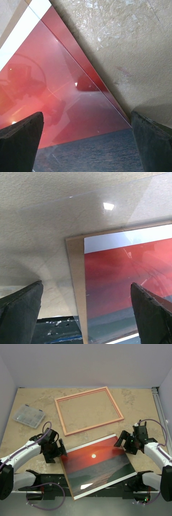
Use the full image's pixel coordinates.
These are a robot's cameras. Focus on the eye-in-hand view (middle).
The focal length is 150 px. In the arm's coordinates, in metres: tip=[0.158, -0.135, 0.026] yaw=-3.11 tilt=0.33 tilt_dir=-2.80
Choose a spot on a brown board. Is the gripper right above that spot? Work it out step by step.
Brown board: pixel (76, 275)
Where the gripper would land: (83, 275)
Gap right in the picture ≈ -0.008 m
Gap up in the picture ≈ 0.003 m
Picture right, in the arm's axes = (cos(yaw), sin(yaw)) = (cos(-3.11), sin(-3.11)) = (-1.000, -0.032)
Picture up, in the arm's axes = (-sin(yaw), cos(yaw)) = (0.032, -1.000)
Move = gap right × picture right + gap up × picture up = -0.008 × (-1.000, -0.032) + 0.003 × (0.032, -1.000) = (0.008, -0.003) m
Goal = tip + move = (0.158, -0.135) + (0.008, -0.003) = (0.166, -0.138) m
Distance to move = √(0.008² + (-0.003)²) = 0.009 m
Lined up (within 0.02 m)? 0.009 < 0.02, so yes
